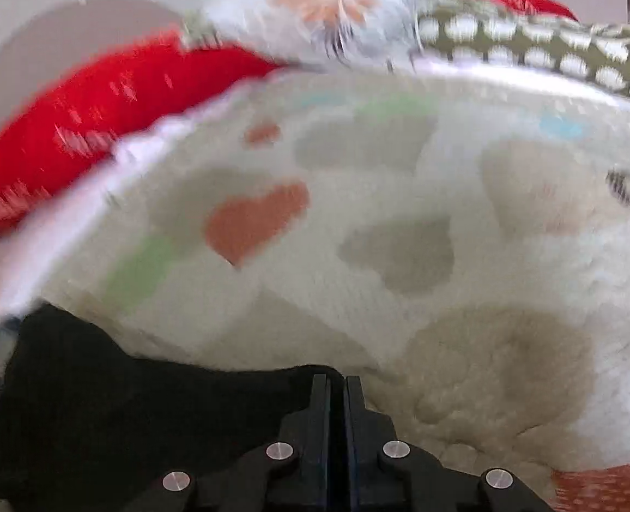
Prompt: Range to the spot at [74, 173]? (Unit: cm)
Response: about 58.0cm

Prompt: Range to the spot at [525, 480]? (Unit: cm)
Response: about 8.1cm

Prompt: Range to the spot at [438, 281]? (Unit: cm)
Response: about 15.6cm

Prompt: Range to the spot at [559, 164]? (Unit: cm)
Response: about 18.7cm

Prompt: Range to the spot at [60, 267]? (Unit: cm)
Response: about 32.8cm

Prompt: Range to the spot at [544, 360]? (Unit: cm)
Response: about 10.7cm

